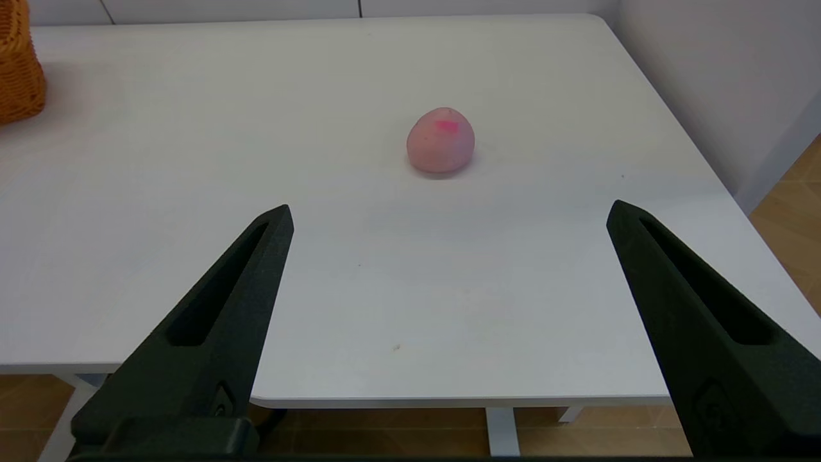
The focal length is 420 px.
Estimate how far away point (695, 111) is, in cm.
43.9
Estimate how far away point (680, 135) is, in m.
0.423
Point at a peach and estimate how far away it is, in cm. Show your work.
Position in the image: (440, 140)
Edges: (406, 141), (474, 141)
Size in the image = 474 - 406 = 68 px
Real size ≈ 6.2 cm
Distance from the camera = focal length × real size / size in the image = 420 × 6.2 / 68 = 38.3 cm
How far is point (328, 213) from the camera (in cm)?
35.7
